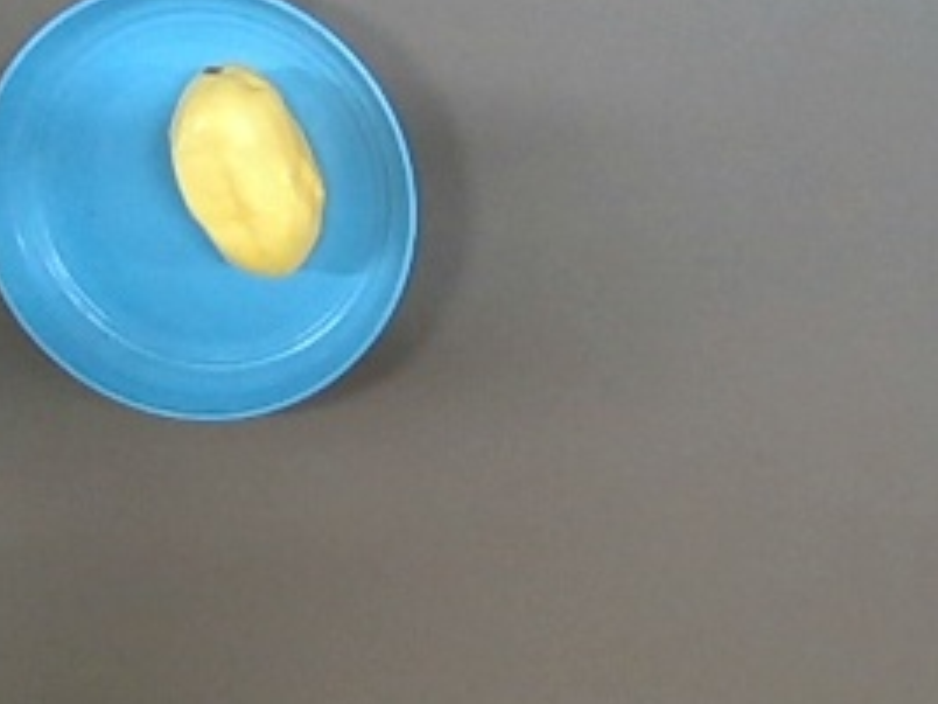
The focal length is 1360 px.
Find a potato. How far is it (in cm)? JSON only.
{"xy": [243, 166], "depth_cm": 54.0}
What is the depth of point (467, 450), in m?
0.632
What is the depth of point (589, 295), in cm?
61.1
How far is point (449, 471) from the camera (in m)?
0.635
